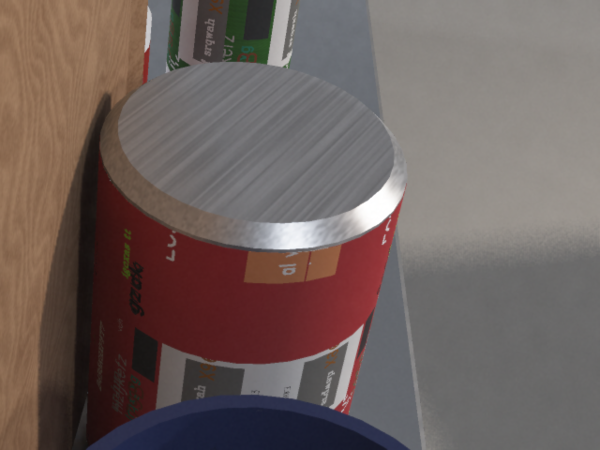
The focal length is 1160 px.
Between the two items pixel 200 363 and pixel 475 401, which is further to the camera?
pixel 475 401

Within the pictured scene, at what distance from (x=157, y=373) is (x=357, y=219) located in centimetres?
6.4

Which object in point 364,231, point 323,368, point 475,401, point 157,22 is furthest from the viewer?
point 475,401

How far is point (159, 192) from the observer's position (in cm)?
25.5

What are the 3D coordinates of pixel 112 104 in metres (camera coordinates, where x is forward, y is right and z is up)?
(0.309, -0.050, 0.032)

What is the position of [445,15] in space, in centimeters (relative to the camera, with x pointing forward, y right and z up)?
(241.1, 30.2, 43.4)

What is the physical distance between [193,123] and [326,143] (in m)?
0.032

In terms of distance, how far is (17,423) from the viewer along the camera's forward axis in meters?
0.238

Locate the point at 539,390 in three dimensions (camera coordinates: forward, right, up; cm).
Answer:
(159.5, 32.8, -22.7)

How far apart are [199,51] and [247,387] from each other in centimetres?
20.6

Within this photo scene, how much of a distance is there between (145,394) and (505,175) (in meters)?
1.748

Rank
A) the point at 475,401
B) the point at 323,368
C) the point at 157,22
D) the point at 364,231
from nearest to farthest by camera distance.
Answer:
1. the point at 364,231
2. the point at 323,368
3. the point at 157,22
4. the point at 475,401

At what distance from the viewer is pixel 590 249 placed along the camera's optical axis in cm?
185.9

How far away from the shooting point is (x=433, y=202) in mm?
1898

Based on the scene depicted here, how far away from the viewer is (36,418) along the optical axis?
26.1 centimetres

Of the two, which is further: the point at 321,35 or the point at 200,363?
the point at 321,35

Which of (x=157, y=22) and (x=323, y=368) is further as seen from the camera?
(x=157, y=22)

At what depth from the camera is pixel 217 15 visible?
440mm

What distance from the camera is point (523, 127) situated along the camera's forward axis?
6.938 feet

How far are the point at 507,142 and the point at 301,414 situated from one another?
1.910 metres

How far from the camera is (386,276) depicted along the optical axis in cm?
41.5

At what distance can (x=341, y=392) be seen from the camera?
0.988 feet

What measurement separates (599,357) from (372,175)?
1.467 m
